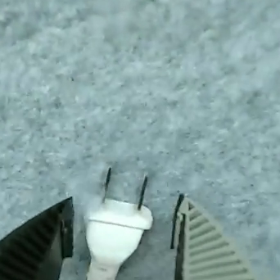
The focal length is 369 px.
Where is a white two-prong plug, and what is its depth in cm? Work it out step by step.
Location: (116, 233)
Opposite edges: (86, 220), (135, 250)
Span in pixels = sqrt((135 - 86)^2 + (250 - 220)^2) = 57 px
True span ≈ 2.0 cm
Distance from the camera = focal length * true span / span in pixels = 369 * 2.0 / 57 = 12.9 cm
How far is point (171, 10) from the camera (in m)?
0.105
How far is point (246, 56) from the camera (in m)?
0.111
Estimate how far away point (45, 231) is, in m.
0.111
